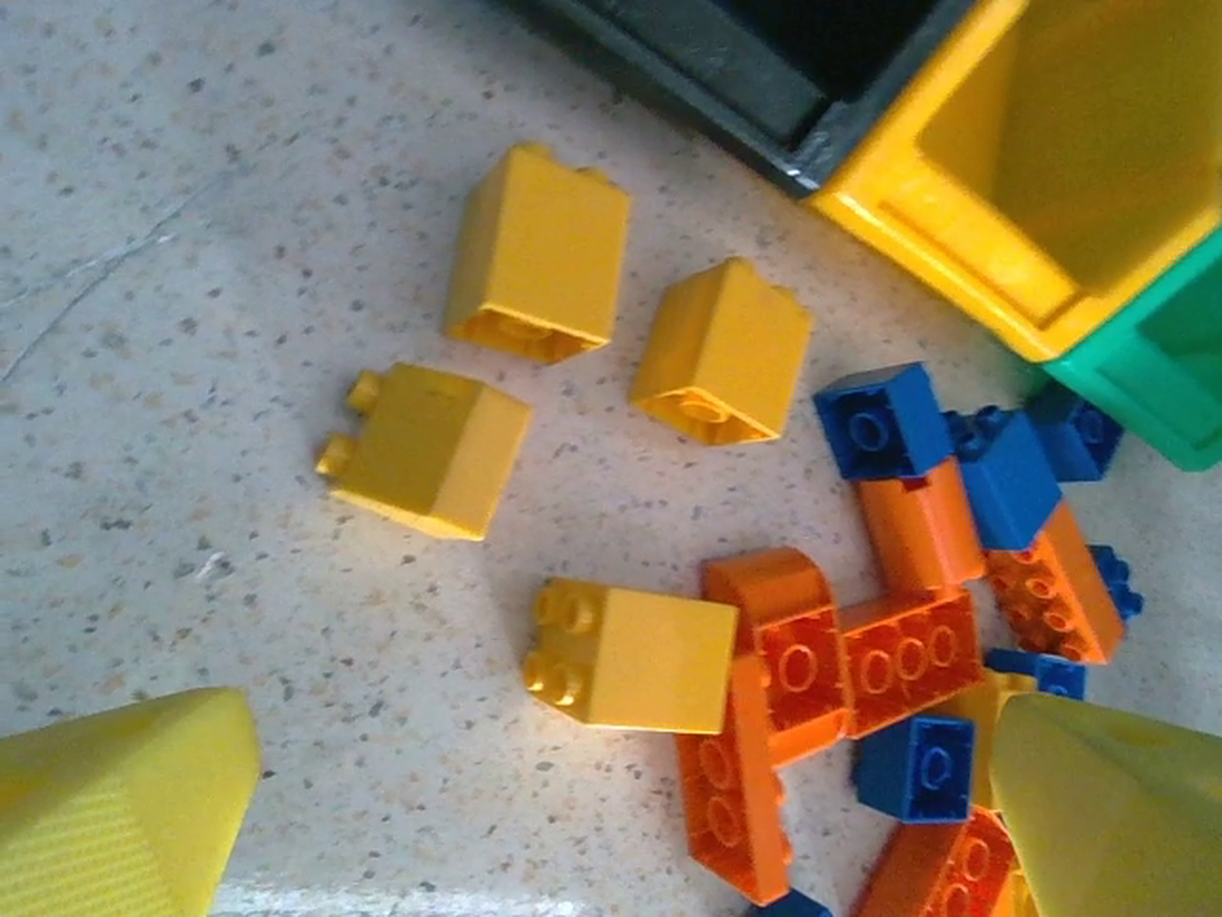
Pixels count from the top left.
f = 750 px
(1) Does the yellow brick at (621, 658) measure narrower than 2 cm? Return a boolean.
Solution: False
(2) Taking the yellow bin at (1037, 176) as the fixed target, in which direction, right or left, must the yellow brick at (621, 658) travel within the frame?
Solution: right
(3) Which is it for the yellow brick at (621, 658) to reach the yellow bin at (1037, 176): farther from the camera, or closer to it?
Solution: farther
(4) Express, in the camera's frame, the shift needed to bring the yellow brick at (621, 658) to the location of the orange lego at (778, 591): left/right, up/down, forward/back. Answer in centimetres.
Solution: right: 4.5, up: 0.8, forward: 4.1
